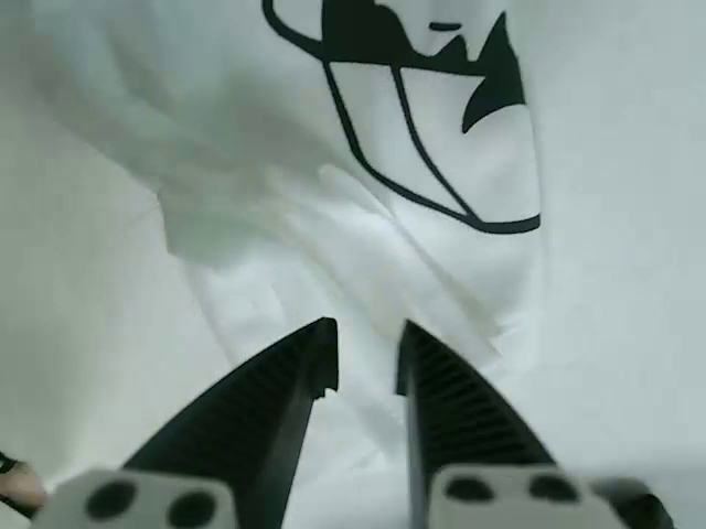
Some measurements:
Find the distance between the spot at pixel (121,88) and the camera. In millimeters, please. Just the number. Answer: 159
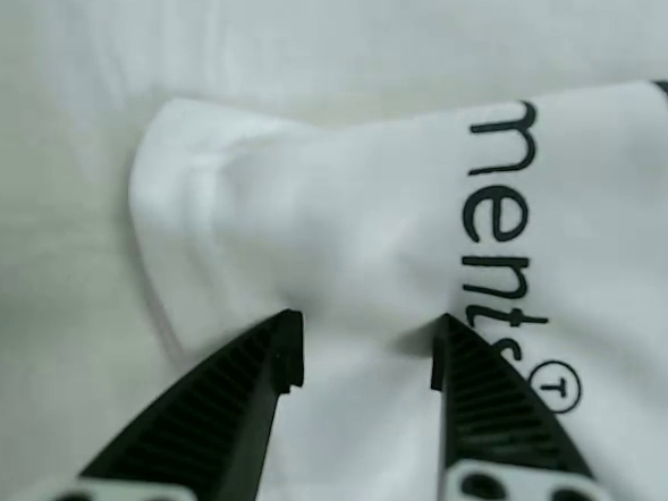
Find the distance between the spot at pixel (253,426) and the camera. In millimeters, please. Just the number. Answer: 98
